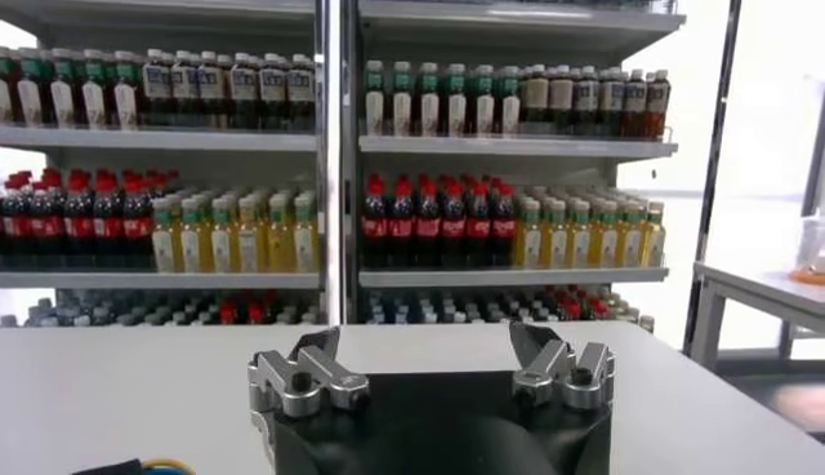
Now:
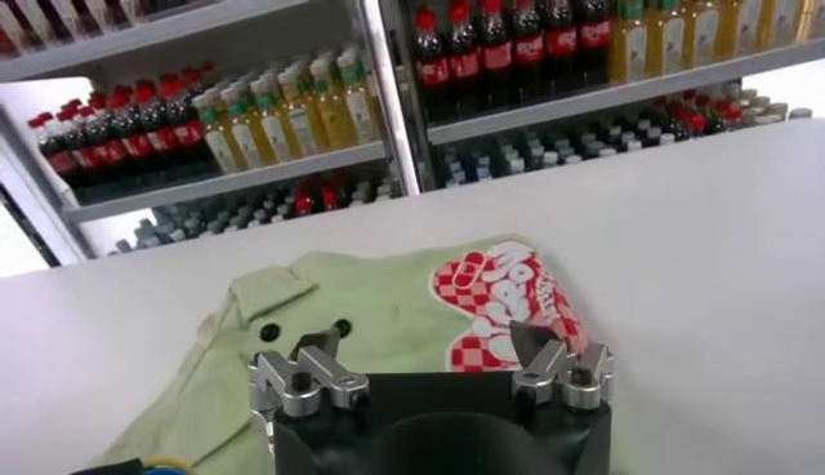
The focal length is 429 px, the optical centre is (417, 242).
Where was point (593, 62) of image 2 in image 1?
[500, 248]
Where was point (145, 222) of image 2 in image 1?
[44, 302]
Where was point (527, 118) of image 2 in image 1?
[445, 280]
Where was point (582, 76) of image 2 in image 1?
[491, 257]
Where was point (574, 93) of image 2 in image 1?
[483, 268]
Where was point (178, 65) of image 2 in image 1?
[143, 166]
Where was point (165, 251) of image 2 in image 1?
[98, 332]
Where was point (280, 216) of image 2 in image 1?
[200, 321]
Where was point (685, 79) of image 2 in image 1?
[566, 276]
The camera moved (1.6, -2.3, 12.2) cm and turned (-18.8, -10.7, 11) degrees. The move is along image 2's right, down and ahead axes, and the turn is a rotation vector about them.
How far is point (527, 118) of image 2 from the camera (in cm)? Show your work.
Match in image 1: (445, 280)
Lens distortion: small
Without the rotation = (445, 280) rotated by (18.8, 10.7, -11) degrees = (523, 122)
Disparity in x = 523 - 527 = -4 px, too small to triangulate
Depth by eye ≈ 97.6 cm
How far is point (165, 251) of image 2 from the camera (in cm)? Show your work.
Match in image 1: (98, 332)
Lens distortion: small
Without the rotation = (98, 332) rotated by (18.8, 10.7, -11) degrees = (222, 233)
Disparity in x = 222 - 165 = 57 px
Pixels from centre = 222 - 417 = -195 px
Depth = (focal length × move right - pixels from centre × move ahead) / disparity = (429 × 1.6 - (-195) × 12.2) / 57 = (686.4 - (-2379)) / 57 = 3065.4 / 57 = 53.8 cm
